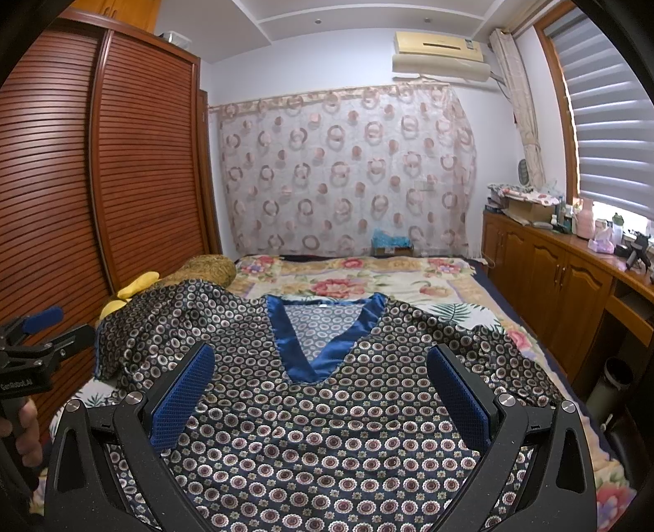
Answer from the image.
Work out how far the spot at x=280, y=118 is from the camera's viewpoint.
approx. 191.5 centimetres
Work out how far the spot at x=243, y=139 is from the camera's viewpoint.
approx. 200.3 centimetres
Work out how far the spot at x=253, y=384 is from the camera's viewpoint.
approx. 29.7 centimetres
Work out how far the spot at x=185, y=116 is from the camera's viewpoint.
approx. 105.4 centimetres
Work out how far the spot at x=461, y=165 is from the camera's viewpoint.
approx. 181.3 centimetres
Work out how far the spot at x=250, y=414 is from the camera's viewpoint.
approx. 24.6 centimetres
